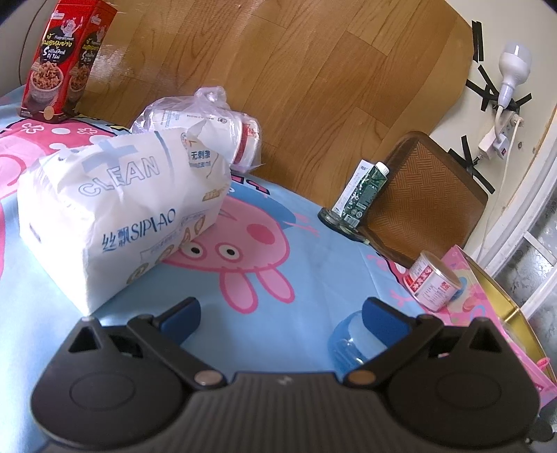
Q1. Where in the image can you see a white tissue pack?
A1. (118,209)

